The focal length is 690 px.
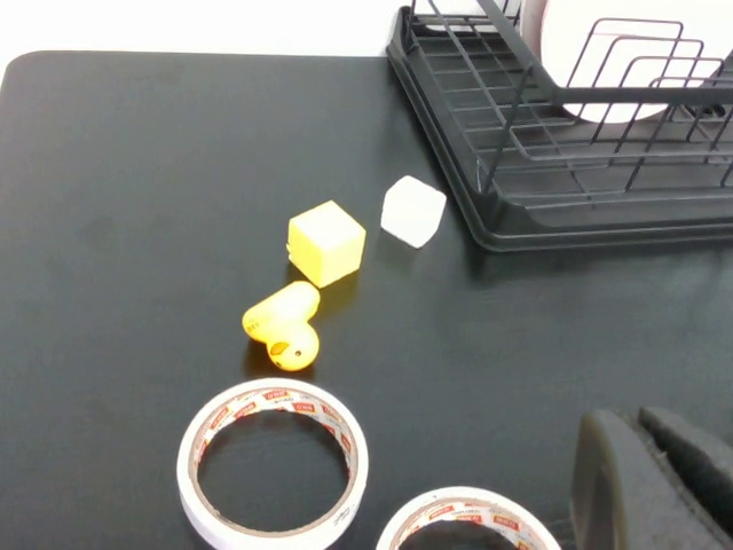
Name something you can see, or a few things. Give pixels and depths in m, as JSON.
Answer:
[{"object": "rack", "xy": [550, 219], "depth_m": 0.513}]

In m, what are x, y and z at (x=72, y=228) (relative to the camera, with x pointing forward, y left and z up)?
(0.471, 0.196, 0.038)

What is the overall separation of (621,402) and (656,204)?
0.200m

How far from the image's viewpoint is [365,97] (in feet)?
2.116

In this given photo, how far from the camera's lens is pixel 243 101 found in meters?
0.612

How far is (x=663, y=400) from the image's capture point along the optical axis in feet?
1.396

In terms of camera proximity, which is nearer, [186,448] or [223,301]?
[186,448]

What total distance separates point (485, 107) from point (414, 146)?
0.082 m

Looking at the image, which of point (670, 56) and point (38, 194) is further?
point (670, 56)

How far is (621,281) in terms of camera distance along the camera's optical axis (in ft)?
1.642

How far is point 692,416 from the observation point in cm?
41.9

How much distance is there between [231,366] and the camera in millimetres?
404

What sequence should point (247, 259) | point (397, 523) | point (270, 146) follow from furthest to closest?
point (270, 146) → point (247, 259) → point (397, 523)

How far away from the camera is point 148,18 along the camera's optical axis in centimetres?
64.3

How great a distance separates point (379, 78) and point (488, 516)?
457 mm

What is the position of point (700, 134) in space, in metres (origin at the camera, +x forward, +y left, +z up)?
(0.641, -0.311, 0.138)

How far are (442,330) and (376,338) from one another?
4.5 centimetres

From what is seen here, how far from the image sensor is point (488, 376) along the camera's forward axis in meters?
0.422
